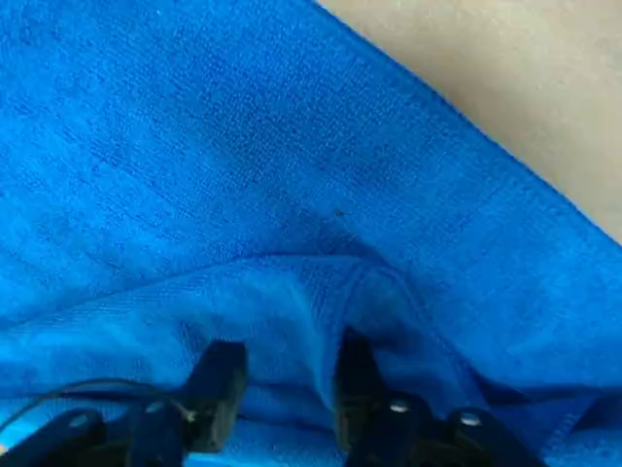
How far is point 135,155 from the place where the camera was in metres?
0.148

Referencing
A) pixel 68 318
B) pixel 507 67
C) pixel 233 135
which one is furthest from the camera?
pixel 68 318

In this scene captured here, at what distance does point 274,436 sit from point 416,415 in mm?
118

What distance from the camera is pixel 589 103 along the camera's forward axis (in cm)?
11.6

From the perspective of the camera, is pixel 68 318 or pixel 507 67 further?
pixel 68 318

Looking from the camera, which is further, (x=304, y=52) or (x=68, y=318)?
(x=68, y=318)

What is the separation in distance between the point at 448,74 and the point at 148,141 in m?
0.111

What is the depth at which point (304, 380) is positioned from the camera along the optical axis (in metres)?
0.186

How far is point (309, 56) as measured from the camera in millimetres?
122

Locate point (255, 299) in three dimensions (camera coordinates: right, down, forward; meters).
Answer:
(-0.026, 0.027, 0.168)

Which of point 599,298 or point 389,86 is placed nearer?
point 389,86

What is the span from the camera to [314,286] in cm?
15.2

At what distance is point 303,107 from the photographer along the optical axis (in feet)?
0.425

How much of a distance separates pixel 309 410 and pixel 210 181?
0.399 feet

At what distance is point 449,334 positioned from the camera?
0.535 ft

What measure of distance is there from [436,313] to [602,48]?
0.106m

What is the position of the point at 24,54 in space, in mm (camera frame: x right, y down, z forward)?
(-107, -67, 138)

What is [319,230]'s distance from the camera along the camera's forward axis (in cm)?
14.9

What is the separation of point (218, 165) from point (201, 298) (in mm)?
64

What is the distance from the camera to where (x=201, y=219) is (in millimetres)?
156

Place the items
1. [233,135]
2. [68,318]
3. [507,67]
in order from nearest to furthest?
[507,67] → [233,135] → [68,318]

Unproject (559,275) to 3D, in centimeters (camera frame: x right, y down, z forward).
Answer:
(9.3, 1.4, 14.1)

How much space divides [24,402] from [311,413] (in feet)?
0.550
